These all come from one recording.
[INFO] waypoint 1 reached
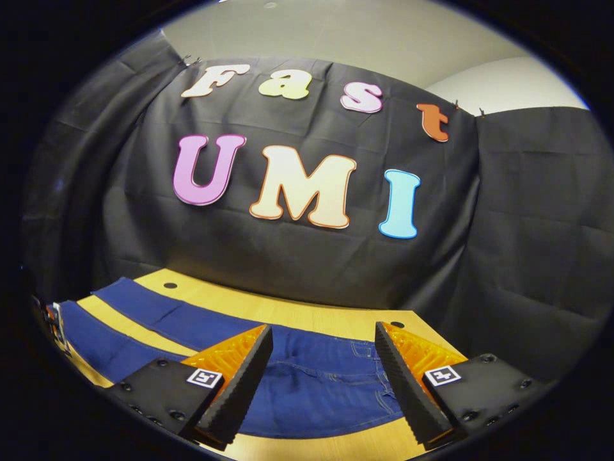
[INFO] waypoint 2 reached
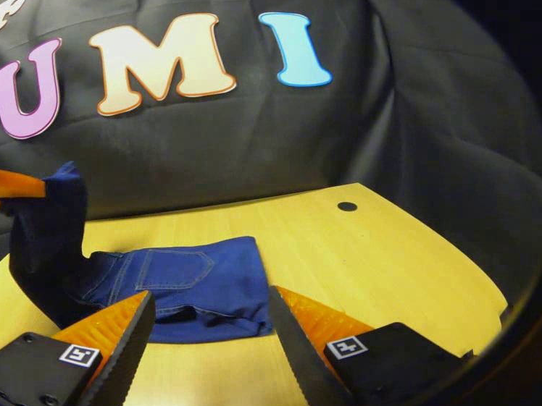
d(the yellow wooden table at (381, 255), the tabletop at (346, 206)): 21.9 centimetres.
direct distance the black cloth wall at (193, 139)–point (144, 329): 53.0 centimetres.
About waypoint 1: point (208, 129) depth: 60.7 centimetres.
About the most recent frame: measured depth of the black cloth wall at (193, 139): 53.8 centimetres.
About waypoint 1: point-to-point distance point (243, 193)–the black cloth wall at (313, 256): 32.5 centimetres.
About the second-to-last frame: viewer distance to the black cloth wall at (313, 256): 66.0 centimetres.
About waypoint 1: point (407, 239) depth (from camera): 66.8 centimetres.
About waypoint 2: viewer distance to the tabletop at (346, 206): 60.1 centimetres.
